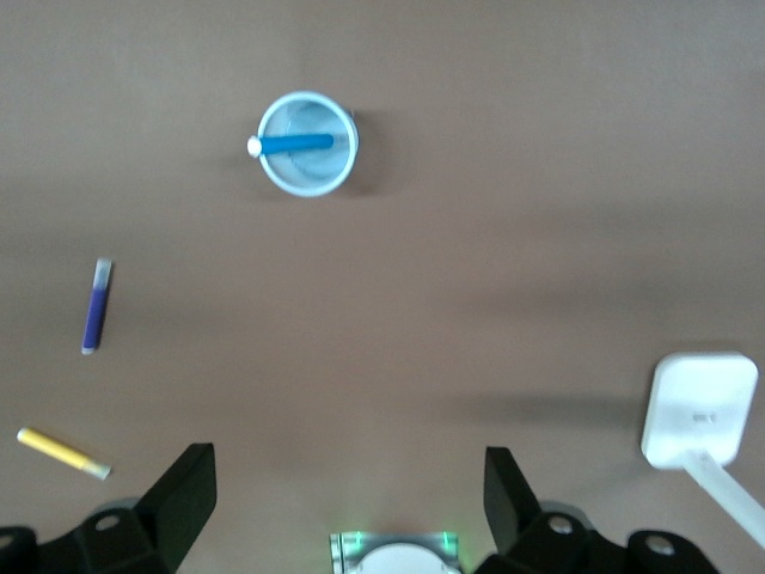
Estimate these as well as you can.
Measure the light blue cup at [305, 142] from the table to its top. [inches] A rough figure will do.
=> 4 inches
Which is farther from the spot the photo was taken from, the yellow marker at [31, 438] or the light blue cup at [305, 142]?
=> The yellow marker
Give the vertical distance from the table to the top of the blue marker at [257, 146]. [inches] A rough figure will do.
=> 5 inches
